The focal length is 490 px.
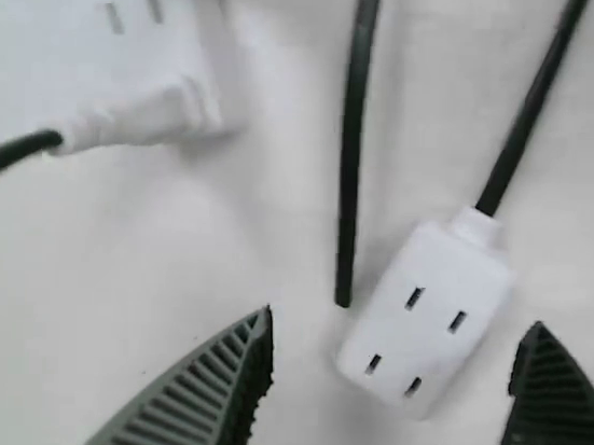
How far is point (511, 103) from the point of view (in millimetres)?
116

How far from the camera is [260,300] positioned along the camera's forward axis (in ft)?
0.477

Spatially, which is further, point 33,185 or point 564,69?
point 33,185

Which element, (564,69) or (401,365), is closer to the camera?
(564,69)

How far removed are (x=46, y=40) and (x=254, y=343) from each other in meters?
0.099

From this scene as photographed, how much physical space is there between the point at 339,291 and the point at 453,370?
0.037m

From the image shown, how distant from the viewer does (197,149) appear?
13.4 centimetres

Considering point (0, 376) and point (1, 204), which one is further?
point (0, 376)

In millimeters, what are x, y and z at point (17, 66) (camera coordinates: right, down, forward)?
(-79, -44, 138)

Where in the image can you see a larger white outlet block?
(118, 30)

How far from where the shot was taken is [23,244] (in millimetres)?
154

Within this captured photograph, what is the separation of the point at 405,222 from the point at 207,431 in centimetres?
7.2

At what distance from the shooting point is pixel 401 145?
12.3 cm

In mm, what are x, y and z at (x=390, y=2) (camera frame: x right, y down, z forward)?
(21, -50, 113)

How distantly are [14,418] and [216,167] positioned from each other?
12.9 cm

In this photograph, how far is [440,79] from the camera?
11.6 cm

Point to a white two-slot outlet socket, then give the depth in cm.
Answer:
(425, 331), 13.0 cm

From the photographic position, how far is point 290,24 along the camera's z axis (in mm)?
120

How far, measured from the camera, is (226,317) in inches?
5.89

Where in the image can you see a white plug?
(137, 125)
